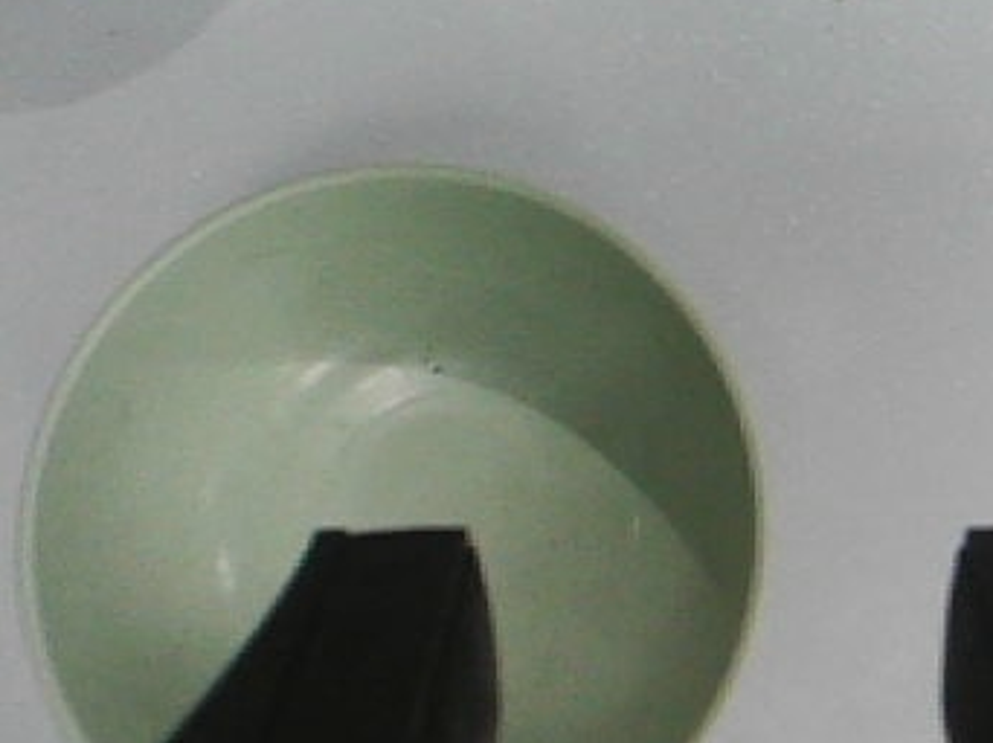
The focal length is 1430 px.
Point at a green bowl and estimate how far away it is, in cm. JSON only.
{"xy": [376, 349], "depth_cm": 30.6}
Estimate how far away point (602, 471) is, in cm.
30.1
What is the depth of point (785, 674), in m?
0.30
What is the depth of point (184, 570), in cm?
28.4
